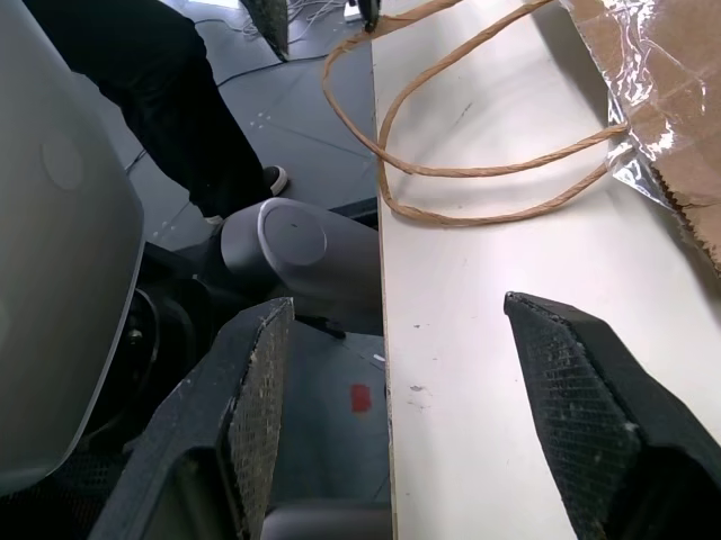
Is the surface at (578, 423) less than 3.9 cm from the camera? no
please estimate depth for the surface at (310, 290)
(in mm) 356 mm
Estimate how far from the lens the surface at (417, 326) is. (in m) 0.171 m
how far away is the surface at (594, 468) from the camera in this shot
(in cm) 6.6 cm
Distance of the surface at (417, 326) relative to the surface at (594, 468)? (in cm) 10.6 cm
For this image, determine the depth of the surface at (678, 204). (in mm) 140 mm
